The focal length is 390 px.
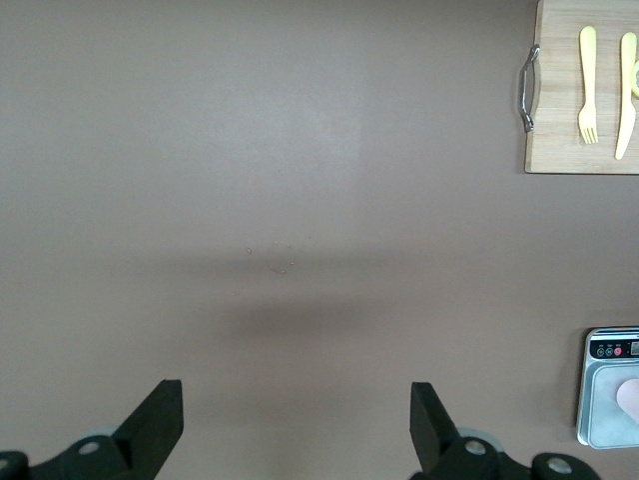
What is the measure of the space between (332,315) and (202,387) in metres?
0.229

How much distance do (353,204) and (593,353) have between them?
456 millimetres

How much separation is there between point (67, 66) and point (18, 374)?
0.443m

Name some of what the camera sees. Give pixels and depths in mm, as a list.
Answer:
- scale (609, 385): 612 mm
- board (558, 121): 563 mm

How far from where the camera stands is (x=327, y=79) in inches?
21.05

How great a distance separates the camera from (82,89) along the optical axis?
51.1 centimetres

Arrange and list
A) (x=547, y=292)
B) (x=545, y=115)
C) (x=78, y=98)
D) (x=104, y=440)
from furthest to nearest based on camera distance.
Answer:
(x=547, y=292) > (x=545, y=115) > (x=78, y=98) > (x=104, y=440)

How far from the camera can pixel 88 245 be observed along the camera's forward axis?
0.543m

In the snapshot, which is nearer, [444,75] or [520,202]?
[444,75]

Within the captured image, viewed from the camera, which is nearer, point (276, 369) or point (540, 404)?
point (276, 369)

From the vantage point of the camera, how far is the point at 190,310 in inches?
22.44

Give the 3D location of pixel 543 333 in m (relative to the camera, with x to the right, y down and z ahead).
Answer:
(0.359, 0.144, 0.623)

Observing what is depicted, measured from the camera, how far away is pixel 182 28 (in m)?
0.509

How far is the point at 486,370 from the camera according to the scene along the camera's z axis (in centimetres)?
62.5

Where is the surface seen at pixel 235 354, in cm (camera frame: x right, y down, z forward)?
(-13.3, 16.7, 58.6)

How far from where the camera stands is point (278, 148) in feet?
1.784

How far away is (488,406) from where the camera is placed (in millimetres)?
635

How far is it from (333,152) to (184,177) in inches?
8.39
